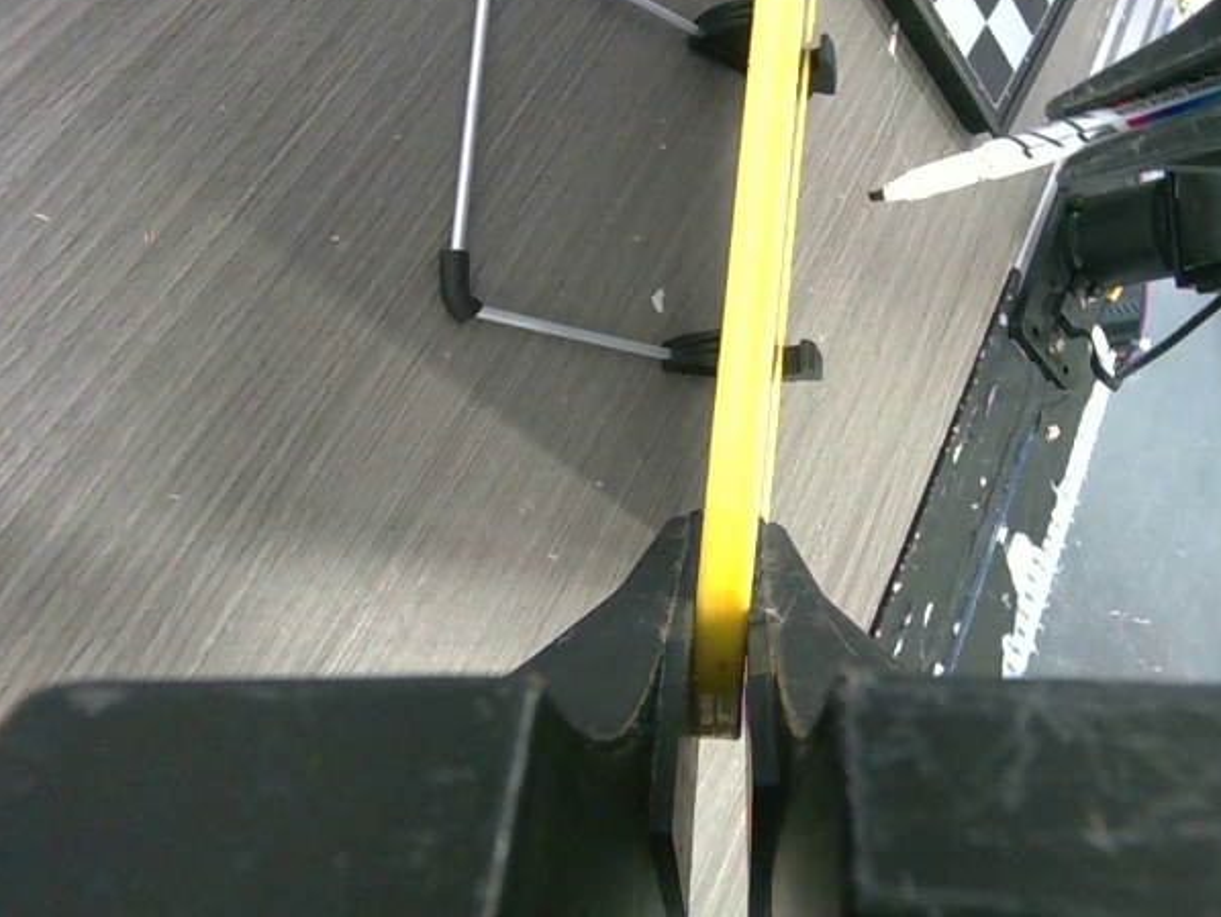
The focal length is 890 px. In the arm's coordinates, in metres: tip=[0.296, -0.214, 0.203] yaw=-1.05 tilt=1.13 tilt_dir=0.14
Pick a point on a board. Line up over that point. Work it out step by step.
Board: at (715, 656)
Spot straight below the gripper: (380, 539)
Gap right in the image ~ -0.025 m (measured parallel to the ground, though from here the point appears right of the landing spot)
Gap up in the image ~ -0.014 m
Image right, in the arm's axes = (cos(yaw), sin(yaw)) = (cos(-1.05), sin(-1.05)) = (0.498, -0.867)
Image up, in the arm's axes = (-sin(yaw), cos(yaw)) = (0.867, 0.498)
Move = gap right * image right + gap up * image up = -0.025 * (0.498, -0.867) + (-0.014) * (0.867, 0.498) = (-0.025, 0.015) m
New position = tip + move = (0.296, -0.214) + (-0.025, 0.015) = (0.271, -0.199) m
Length of the move = sqrt((-0.025)**2 + 0.015**2) = 0.029 m
Already lined up (within 0.02 m)? 0.029 >= 0.02, so no
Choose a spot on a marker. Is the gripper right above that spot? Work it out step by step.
Marker: at (1015, 152)
Spot straight below the gripper: (380, 539)
Gap right in the image ~ 0.107 m
Gap up in the image ~ 0.101 m
Image right, in the arm's axes = (cos(yaw), sin(yaw)) = (cos(-1.05), sin(-1.05)) = (0.498, -0.867)
Image up, in the arm's axes = (-sin(yaw), cos(yaw)) = (0.867, 0.498)
Move = gap right * image right + gap up * image up = 0.107 * (0.498, -0.867) + 0.101 * (0.867, 0.498) = (0.141, -0.042) m
New position = tip + move = (0.296, -0.214) + (0.141, -0.042) = (0.437, -0.256) m
Length of the move = sqrt(0.141**2 + (-0.042)**2) = 0.147 m
Lined up (within 0.02 m)? 0.147 >= 0.02, so no
